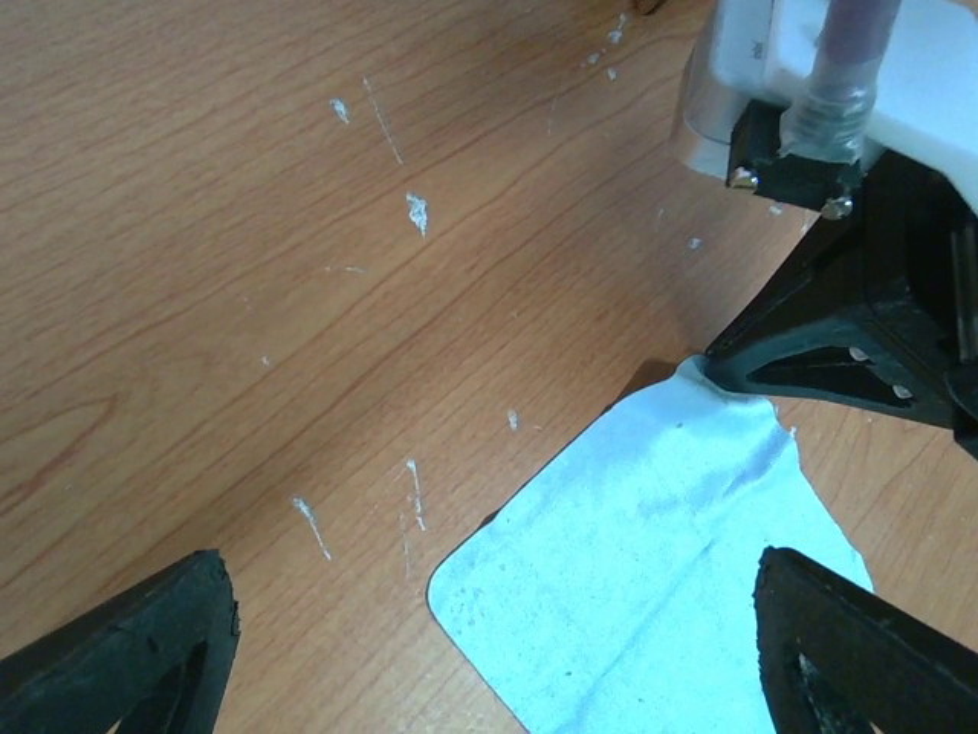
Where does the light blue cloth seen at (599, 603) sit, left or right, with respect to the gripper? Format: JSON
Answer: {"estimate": "right"}
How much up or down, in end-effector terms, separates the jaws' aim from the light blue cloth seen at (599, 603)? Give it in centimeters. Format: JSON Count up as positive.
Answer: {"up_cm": -7.6}
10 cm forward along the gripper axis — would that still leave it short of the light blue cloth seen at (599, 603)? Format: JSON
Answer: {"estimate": false}
